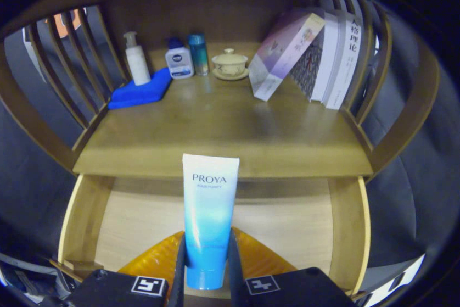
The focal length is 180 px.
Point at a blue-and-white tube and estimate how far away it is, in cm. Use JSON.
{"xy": [209, 219], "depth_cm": 12.1}
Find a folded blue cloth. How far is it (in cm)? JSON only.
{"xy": [140, 94], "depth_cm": 34.1}
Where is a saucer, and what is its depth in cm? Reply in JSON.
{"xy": [234, 78], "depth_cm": 35.5}
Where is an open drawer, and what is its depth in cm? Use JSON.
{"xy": [128, 219], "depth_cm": 30.9}
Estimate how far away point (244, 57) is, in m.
0.330
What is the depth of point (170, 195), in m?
0.335
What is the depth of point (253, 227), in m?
0.280
